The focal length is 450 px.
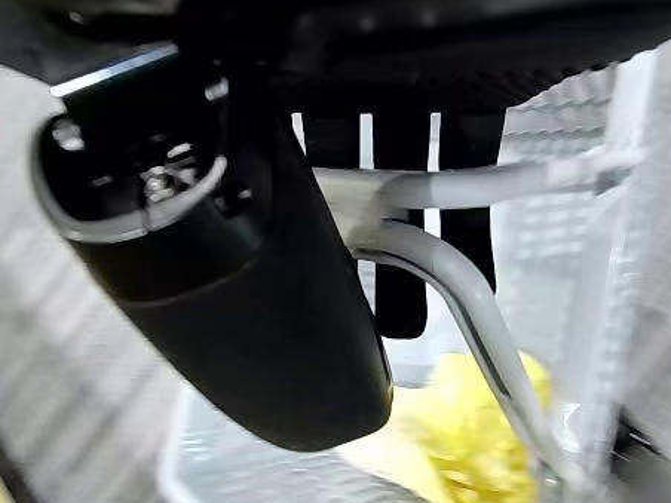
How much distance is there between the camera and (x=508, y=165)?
10.4 centimetres

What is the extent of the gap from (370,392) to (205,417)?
27.5 cm

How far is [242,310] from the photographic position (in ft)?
0.202

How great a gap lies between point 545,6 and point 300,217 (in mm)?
37

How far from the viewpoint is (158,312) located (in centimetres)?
6.1

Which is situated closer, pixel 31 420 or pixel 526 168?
pixel 526 168

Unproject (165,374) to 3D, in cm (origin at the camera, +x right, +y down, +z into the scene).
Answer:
(-28.7, 21.0, 78.5)

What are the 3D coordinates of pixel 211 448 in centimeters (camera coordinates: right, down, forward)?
(-8.7, 13.9, 32.3)

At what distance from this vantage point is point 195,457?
31.8cm

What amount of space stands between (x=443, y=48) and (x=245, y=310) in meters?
0.041

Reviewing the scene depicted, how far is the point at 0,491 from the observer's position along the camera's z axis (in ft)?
2.480

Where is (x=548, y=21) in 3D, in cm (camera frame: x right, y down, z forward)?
(2.3, -2.5, 4.7)

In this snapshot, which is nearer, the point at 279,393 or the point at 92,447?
the point at 279,393

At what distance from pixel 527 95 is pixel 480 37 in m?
0.021

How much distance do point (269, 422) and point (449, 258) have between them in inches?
1.84

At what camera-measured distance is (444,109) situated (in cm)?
7.2

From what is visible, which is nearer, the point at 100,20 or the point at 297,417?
the point at 100,20

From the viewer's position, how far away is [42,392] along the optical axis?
2.866ft

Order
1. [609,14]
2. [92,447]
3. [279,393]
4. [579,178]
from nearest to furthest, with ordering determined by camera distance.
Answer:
1. [609,14]
2. [279,393]
3. [579,178]
4. [92,447]

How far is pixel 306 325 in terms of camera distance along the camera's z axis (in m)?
0.066

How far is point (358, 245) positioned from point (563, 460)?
0.520ft

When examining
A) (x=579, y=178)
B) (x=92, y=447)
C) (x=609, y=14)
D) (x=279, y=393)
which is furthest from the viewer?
(x=92, y=447)

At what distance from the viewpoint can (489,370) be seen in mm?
118
